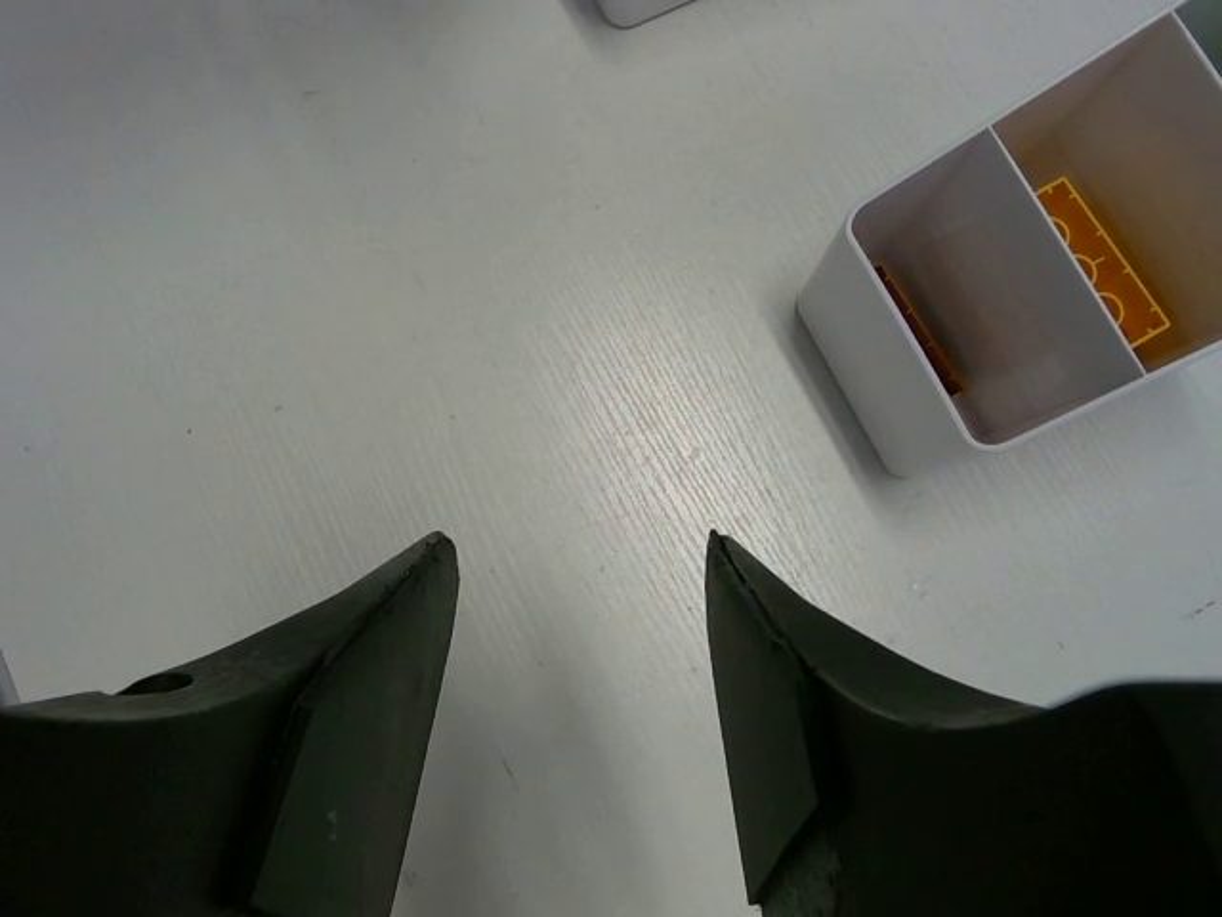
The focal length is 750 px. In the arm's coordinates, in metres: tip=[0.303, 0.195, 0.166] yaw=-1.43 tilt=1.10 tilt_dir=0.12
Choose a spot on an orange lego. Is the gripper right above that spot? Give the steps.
Orange lego: pixel (1121, 291)
Going straight down, the gripper lands at: (579, 591)
Gap right in the image ≈ 0.187 m
Gap up in the image ≈ 0.101 m
Image right, in the arm's axes = (cos(yaw), sin(yaw)) = (cos(-1.43), sin(-1.43)) = (0.140, -0.990)
Image up, in the arm's axes = (-sin(yaw), cos(yaw)) = (0.990, 0.140)
Move = gap right × image right + gap up × image up = 0.187 × (0.140, -0.990) + 0.101 × (0.990, 0.140) = (0.126, -0.171) m
New position = tip + move = (0.303, 0.195) + (0.126, -0.171) = (0.429, 0.024) m
Length of the move = √(0.126² + (-0.171)²) = 0.212 m
Lined up (within 0.02 m)? 0.212 ≥ 0.02, so no
